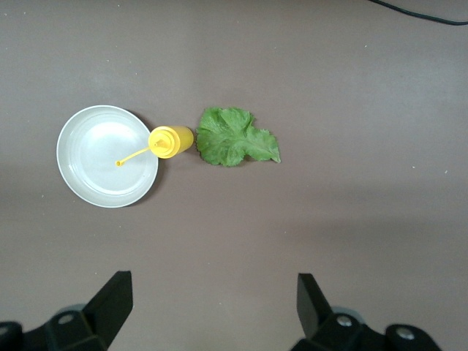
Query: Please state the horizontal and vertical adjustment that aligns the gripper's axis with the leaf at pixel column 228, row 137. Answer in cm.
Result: right: 0.1 and up: 9.1
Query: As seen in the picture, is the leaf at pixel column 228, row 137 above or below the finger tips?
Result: above
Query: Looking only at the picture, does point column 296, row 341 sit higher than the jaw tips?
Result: no
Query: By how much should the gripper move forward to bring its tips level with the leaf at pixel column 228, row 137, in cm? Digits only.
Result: 39.2
